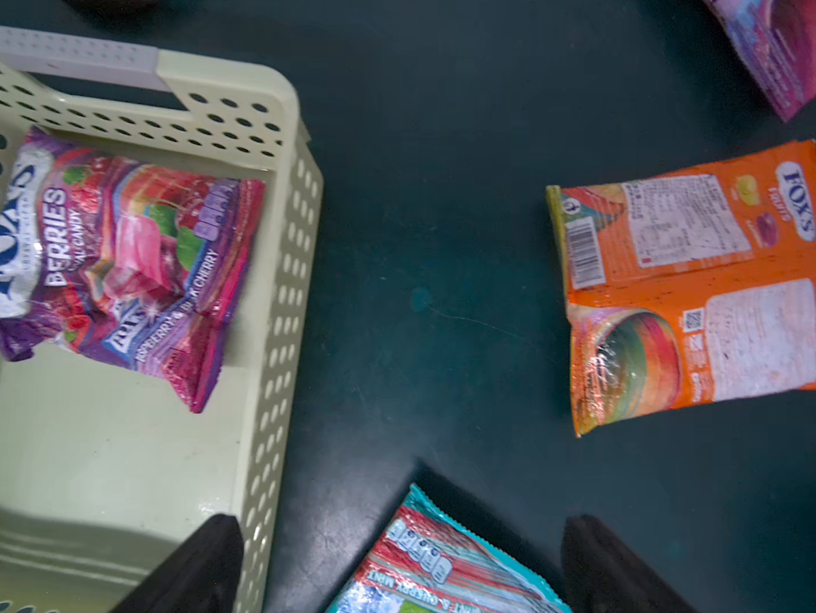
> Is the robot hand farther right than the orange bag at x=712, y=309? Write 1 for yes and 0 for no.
0
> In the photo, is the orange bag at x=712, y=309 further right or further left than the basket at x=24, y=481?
Right
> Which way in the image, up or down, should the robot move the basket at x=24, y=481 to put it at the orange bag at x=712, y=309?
Up
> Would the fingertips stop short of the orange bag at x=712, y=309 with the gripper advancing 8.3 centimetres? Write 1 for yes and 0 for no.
1
